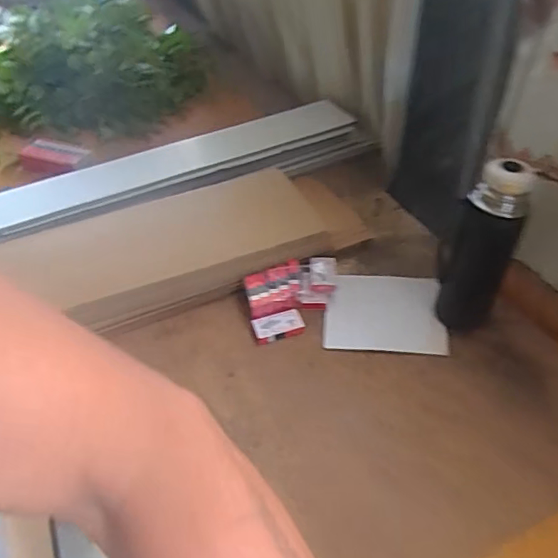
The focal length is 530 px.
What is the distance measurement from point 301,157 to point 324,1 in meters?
0.464

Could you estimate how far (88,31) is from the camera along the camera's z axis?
1133 mm

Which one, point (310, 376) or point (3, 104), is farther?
point (3, 104)

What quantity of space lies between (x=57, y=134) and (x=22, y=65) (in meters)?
0.200

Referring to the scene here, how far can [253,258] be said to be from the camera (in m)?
0.809

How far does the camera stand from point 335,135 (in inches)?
41.36

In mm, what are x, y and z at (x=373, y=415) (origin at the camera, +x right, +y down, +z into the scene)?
(118, 171, 663)

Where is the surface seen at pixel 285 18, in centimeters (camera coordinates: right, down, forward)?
(1.6, -68.4, 138.5)

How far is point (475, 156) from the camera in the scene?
86.0 cm

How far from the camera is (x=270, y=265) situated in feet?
2.663

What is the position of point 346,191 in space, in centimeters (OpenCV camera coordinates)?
(13.1, -16.8, 101.6)

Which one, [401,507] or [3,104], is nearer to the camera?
[401,507]

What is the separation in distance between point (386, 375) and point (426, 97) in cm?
48.2

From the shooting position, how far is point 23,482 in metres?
0.194

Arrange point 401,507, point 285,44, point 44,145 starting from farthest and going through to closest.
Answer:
point 285,44 > point 44,145 > point 401,507

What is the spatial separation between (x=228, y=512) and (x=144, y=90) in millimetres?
1156

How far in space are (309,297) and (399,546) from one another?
36.0 centimetres

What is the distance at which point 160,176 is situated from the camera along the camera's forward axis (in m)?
0.975

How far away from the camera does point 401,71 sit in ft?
2.974

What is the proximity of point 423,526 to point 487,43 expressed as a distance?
0.650 metres

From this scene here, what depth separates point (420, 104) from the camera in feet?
2.964

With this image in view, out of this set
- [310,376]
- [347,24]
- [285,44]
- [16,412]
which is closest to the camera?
[16,412]

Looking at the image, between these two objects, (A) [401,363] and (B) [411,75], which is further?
(B) [411,75]
